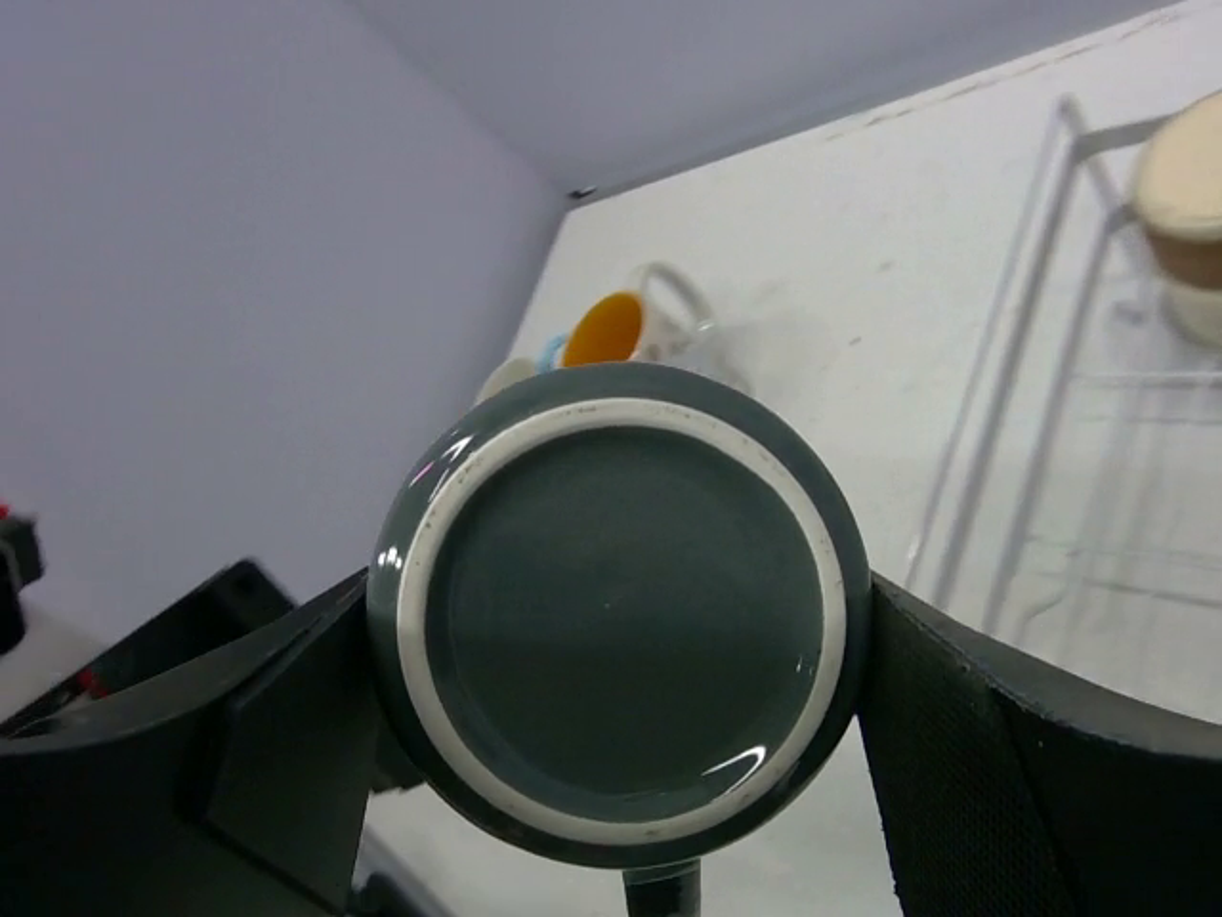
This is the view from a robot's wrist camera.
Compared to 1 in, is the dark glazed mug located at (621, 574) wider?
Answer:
Yes.
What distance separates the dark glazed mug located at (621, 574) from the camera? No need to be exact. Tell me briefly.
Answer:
4 in, roughly.
